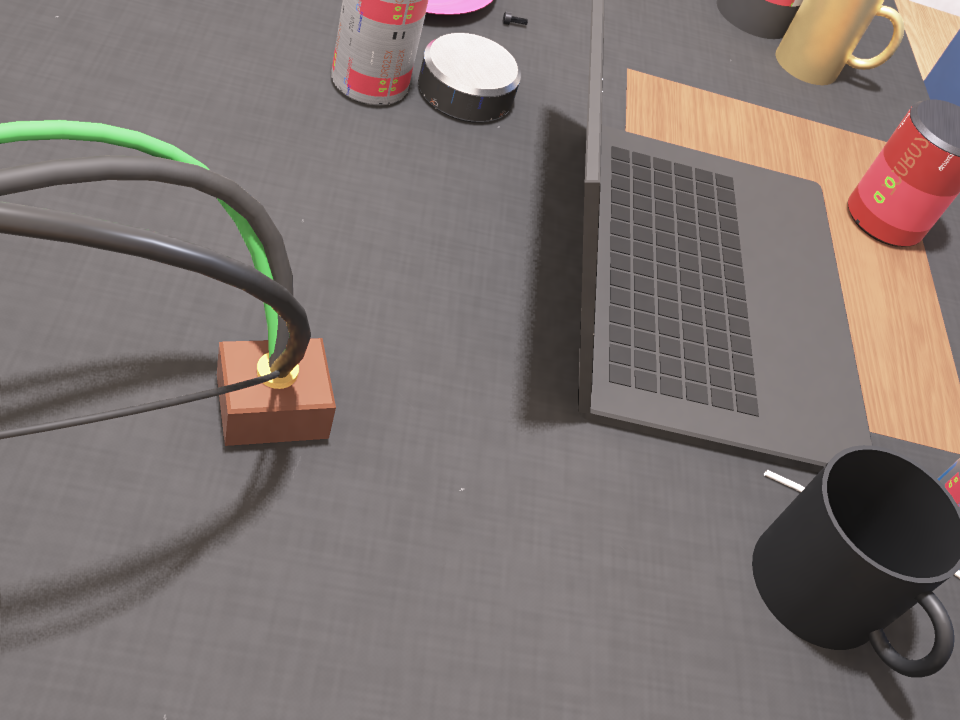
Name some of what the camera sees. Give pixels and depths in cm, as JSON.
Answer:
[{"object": "can", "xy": [911, 176], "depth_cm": 84.9}]

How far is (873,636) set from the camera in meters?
0.611

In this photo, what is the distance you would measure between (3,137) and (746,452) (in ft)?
1.624

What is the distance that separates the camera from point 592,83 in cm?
59.4

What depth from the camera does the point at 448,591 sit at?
0.589 meters

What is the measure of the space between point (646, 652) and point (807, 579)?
104 millimetres

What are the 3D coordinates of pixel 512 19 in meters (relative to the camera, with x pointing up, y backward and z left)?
(0.326, -0.973, -0.031)

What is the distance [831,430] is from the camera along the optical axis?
727 mm

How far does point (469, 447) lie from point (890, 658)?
0.282 m

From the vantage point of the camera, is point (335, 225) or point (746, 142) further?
point (746, 142)

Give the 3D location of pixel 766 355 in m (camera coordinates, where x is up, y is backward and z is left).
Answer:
(0.003, -0.759, -0.214)

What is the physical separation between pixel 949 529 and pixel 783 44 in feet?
2.028

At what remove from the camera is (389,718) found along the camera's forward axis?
535 millimetres

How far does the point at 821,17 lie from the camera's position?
0.998m

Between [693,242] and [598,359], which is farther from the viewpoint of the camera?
[693,242]

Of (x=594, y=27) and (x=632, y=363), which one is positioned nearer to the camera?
(x=594, y=27)

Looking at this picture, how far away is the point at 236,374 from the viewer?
60.2 centimetres

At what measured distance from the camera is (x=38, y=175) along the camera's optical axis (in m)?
0.479
